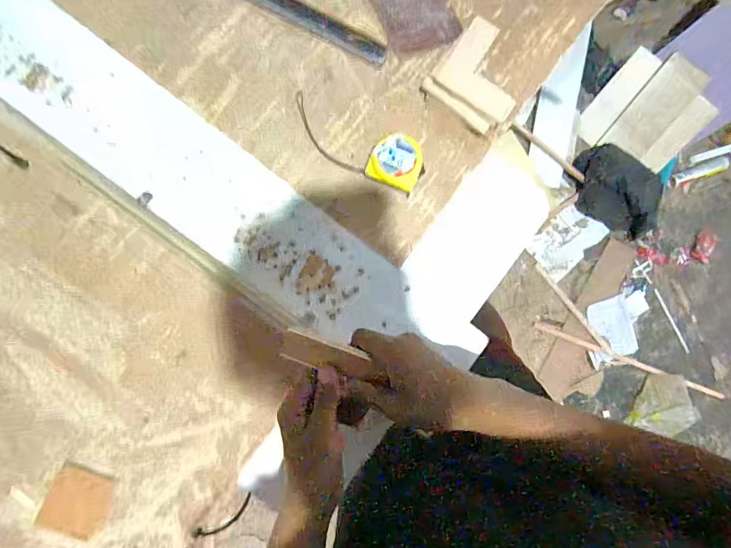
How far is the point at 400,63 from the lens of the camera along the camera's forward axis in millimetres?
558

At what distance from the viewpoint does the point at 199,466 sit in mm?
535

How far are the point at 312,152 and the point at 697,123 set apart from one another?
1420 millimetres

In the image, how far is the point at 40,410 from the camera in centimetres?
53.2

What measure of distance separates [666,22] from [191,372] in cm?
170.6

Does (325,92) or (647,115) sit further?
(647,115)

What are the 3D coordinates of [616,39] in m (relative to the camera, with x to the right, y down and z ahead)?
(0.892, -0.832, 1.400)

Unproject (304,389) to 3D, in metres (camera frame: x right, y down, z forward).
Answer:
(-0.055, 0.108, 0.400)

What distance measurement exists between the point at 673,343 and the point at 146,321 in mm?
1589

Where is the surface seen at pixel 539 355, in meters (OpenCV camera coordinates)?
(0.586, 0.275, 1.348)

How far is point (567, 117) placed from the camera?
1.318 metres

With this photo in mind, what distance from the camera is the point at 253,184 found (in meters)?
0.541

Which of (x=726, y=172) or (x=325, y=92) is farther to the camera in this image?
(x=726, y=172)

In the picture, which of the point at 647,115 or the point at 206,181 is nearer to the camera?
the point at 206,181

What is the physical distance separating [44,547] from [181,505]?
155 millimetres

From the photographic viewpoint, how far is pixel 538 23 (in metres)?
0.565

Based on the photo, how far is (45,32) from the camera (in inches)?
21.35

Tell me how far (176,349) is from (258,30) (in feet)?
1.369

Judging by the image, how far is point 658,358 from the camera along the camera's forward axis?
1.372 metres

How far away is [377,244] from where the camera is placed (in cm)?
54.4

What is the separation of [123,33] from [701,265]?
1706 millimetres
